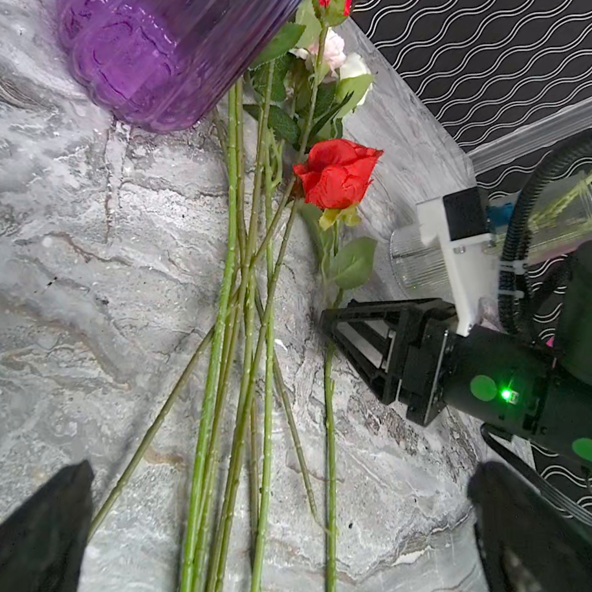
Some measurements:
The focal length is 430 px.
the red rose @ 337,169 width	5.5 cm.
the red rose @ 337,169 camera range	33.7 cm.
